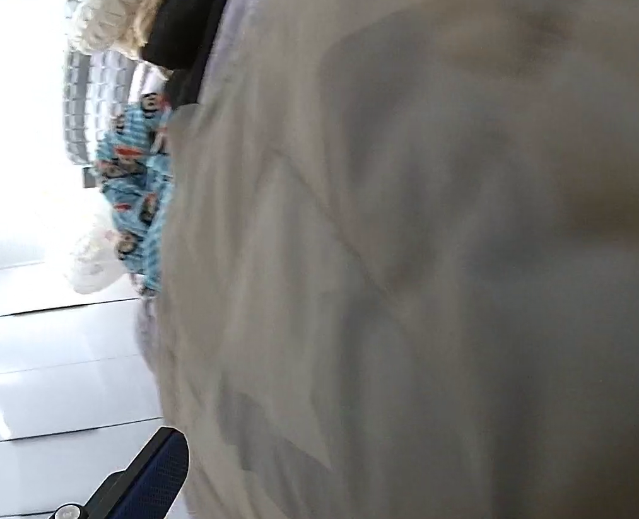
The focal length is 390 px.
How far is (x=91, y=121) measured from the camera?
4.363ft

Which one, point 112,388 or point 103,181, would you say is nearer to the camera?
point 103,181

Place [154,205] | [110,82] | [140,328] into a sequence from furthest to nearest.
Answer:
[110,82] > [140,328] > [154,205]

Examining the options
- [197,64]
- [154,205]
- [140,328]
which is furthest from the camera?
[140,328]

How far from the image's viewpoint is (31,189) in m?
1.64

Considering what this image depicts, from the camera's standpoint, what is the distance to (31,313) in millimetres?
1769

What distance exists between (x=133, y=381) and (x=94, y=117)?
1.29 meters

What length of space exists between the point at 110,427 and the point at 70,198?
1.22 meters

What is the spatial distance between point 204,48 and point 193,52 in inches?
1.48

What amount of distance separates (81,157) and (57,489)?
152.1cm

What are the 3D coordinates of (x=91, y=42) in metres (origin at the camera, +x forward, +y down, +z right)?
(0.695, -0.534, -0.536)

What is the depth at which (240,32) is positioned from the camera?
31.0cm

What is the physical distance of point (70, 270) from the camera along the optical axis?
174.0 cm

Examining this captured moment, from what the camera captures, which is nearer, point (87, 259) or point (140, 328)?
point (140, 328)

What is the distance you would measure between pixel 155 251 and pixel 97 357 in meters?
1.60

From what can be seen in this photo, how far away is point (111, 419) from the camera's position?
161.2 centimetres

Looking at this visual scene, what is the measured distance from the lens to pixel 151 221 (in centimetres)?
65.3

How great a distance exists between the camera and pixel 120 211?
0.65 m

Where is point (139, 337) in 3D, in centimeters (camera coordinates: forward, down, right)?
(98.0, 19.6, -50.0)

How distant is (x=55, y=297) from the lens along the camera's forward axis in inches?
73.47

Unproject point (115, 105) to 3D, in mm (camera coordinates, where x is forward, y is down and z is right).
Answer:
(1300, -635, -801)

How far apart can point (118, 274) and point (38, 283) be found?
22.94 inches

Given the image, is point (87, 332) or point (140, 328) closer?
point (140, 328)
